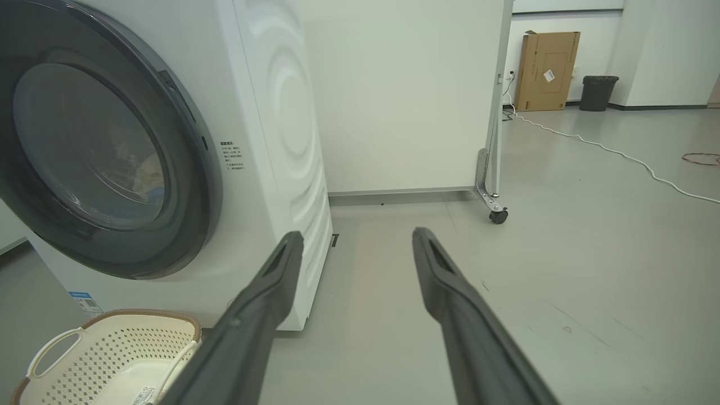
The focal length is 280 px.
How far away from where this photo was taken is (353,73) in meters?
0.960

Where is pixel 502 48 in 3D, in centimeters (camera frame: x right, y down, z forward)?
(48.0, -51.3, 90.5)

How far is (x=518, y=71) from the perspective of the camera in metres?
2.688

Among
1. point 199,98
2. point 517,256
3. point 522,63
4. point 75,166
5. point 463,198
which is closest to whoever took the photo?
point 199,98

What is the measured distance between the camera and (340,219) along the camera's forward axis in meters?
1.124

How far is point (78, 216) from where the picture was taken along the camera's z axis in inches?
20.54

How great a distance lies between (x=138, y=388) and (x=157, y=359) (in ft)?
0.200

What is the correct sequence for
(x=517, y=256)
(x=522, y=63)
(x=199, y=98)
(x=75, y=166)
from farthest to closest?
(x=522, y=63)
(x=517, y=256)
(x=75, y=166)
(x=199, y=98)

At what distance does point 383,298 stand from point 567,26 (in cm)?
353.4

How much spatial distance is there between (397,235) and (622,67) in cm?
341.1

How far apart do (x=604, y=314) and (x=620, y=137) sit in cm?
182.8

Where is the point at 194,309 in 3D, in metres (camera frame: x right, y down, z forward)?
(-0.364, 0.238, 0.618)

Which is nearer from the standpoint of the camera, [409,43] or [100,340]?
[100,340]

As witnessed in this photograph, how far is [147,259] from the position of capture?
0.506m

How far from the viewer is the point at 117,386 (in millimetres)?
560

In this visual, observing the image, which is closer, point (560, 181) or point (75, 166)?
point (75, 166)

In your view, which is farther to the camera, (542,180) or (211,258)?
(542,180)

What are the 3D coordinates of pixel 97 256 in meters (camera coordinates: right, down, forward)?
(-0.498, 0.101, 0.518)

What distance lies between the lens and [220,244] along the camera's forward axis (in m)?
0.518

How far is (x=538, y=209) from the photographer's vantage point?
1071 millimetres

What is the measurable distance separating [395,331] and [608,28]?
3.869 m

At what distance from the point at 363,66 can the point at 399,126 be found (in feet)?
0.802

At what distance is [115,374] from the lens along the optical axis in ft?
1.882
